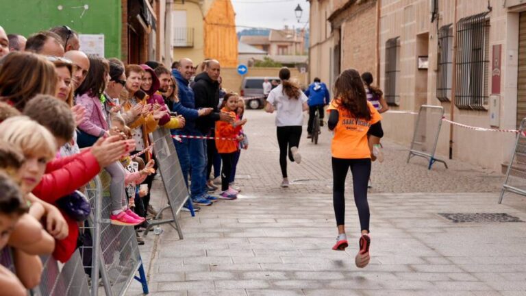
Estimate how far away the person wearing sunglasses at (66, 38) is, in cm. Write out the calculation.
Endpoints: (59, 25), (76, 50)
Real size ≈ 25.8 cm
Size in pixels = √((76 − 59)² + (50 − 25)²) = 30 px
Focal length ≈ 820 px
Distance from the camera = focal length × real size / size in pixels = 820 × 25.8 / 30 = 705.2 cm
